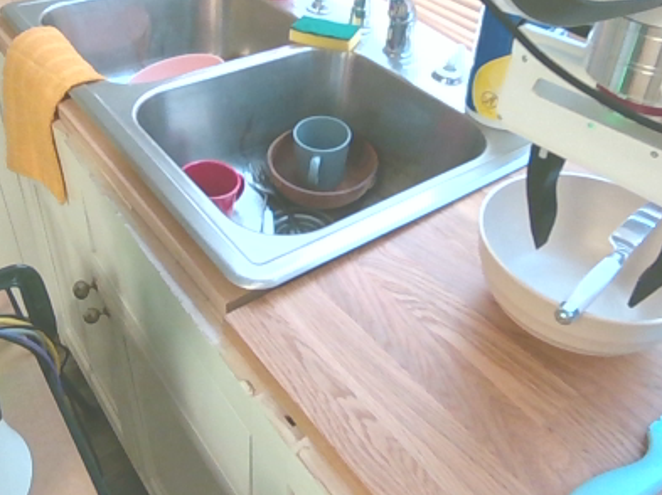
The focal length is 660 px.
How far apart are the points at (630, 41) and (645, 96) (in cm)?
3.5
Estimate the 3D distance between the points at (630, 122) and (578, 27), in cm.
7.2
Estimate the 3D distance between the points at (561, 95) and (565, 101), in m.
0.005
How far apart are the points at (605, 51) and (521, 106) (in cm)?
9.7
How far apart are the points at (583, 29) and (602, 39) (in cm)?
4.7
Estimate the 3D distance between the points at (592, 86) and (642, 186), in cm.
7.3
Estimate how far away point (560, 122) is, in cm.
46.9
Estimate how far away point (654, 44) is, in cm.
37.2
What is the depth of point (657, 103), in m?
0.399
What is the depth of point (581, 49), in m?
0.450
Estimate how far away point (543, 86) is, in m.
0.473
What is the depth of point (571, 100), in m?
0.458
